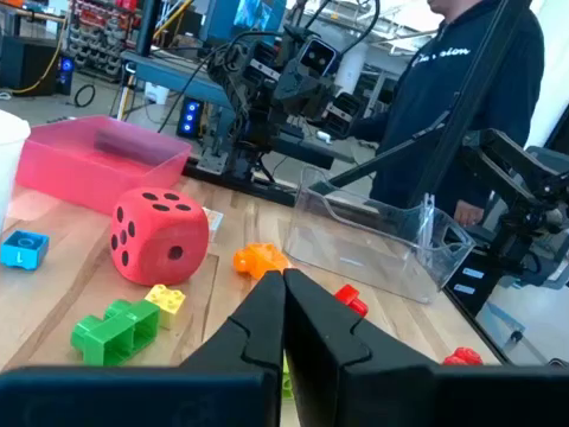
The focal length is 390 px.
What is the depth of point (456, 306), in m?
0.57
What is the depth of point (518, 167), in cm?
72.5
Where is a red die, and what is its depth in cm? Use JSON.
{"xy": [159, 223], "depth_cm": 36.6}
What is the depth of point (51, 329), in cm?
30.6
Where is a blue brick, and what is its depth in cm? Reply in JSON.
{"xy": [25, 244], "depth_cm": 35.8}
